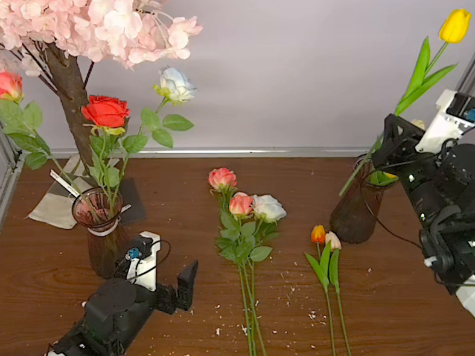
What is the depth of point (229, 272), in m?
0.997
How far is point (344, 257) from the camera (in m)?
1.015
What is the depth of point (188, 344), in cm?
89.2
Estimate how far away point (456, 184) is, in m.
0.510
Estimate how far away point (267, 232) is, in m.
1.051
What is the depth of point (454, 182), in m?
0.511
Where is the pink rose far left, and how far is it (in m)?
(226, 245), 1.025 m
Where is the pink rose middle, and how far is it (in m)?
(241, 205), 1.055 m
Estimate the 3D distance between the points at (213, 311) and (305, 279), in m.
0.224
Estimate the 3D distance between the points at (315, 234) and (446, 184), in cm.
52.0
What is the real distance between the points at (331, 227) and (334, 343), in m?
0.283
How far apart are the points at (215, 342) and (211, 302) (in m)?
0.088
